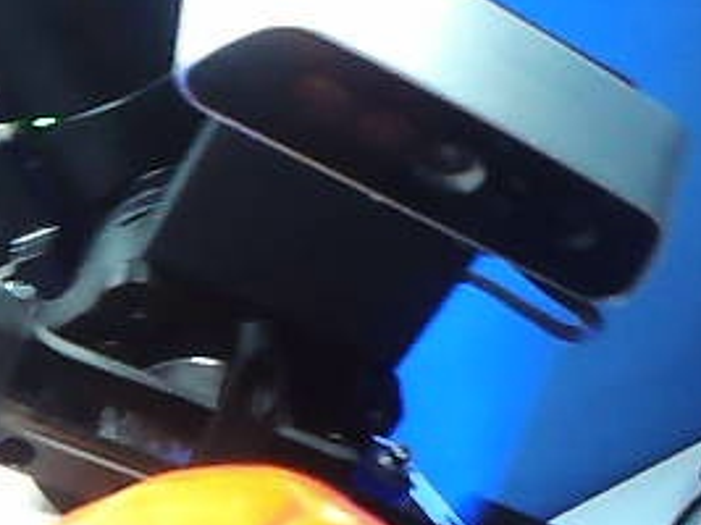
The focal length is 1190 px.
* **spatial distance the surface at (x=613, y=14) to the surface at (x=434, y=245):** 13 inches.
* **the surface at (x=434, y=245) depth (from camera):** 8 inches.
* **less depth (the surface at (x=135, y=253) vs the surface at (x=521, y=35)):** The surface at (x=521, y=35).
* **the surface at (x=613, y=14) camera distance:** 20 inches.
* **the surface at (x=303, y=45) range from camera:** 6 inches.
